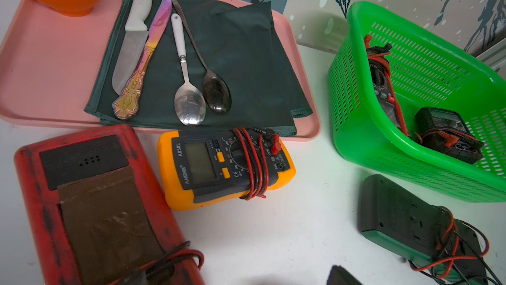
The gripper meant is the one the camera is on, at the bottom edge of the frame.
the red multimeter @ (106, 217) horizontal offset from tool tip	0.098 m to the left
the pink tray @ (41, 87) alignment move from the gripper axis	0.207 m to the left, then 0.066 m up
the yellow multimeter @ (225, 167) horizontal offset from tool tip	0.012 m to the left
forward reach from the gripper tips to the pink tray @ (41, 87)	0.152 m
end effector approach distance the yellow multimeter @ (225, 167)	0.100 m
